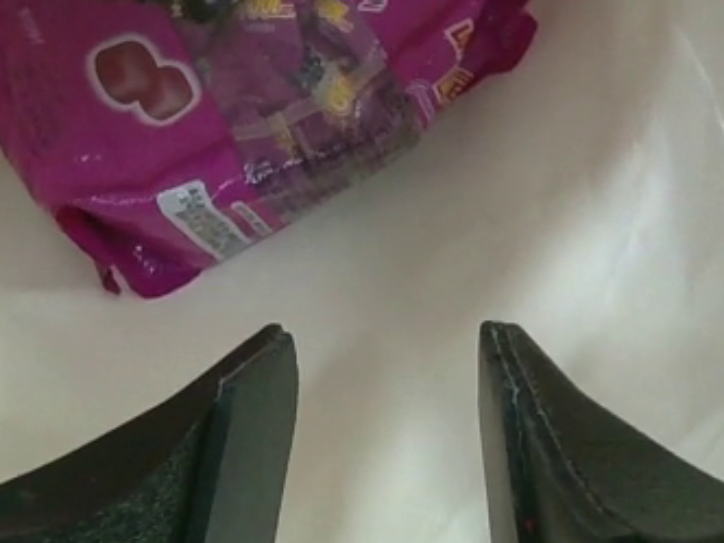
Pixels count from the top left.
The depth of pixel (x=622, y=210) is 10.7 inches.
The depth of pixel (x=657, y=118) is 10.7 inches.
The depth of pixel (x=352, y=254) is 11.2 inches.
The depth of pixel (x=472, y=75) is 9.7 inches.
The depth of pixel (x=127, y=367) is 11.6 inches.
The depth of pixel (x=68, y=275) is 12.0 inches.
